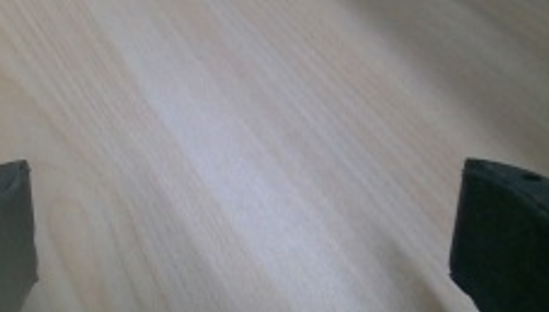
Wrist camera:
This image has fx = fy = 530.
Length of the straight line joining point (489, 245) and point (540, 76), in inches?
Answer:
3.2
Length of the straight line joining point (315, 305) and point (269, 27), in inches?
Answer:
3.4
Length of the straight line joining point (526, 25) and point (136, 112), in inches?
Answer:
4.5
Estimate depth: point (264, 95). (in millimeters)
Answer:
148
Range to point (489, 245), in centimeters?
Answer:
9.0
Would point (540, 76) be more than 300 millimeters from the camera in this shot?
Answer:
no
